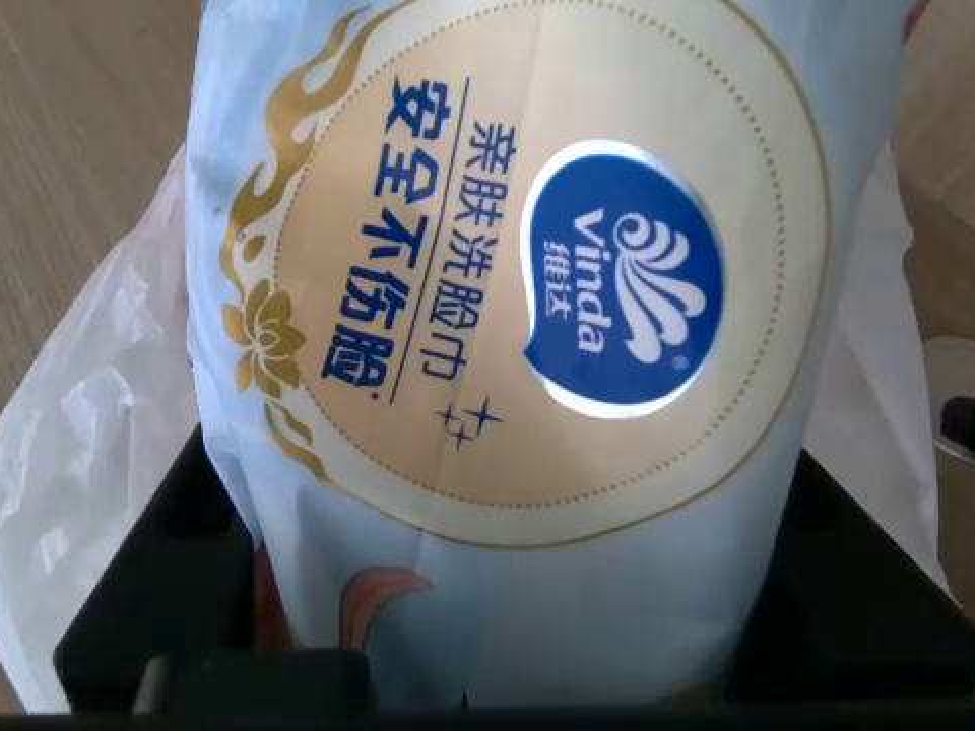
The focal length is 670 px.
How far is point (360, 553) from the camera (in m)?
0.071
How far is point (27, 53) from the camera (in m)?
0.400
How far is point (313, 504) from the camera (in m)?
0.072
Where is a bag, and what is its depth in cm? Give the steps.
Location: (523, 191)
Edges: (191, 353), (821, 353)
Apparent span = 821 - 191 = 630 px
Physical span ≈ 6.8 cm
Depth = focal length × physical span / apparent span = 670 × 6.8 / 630 = 7.2 cm
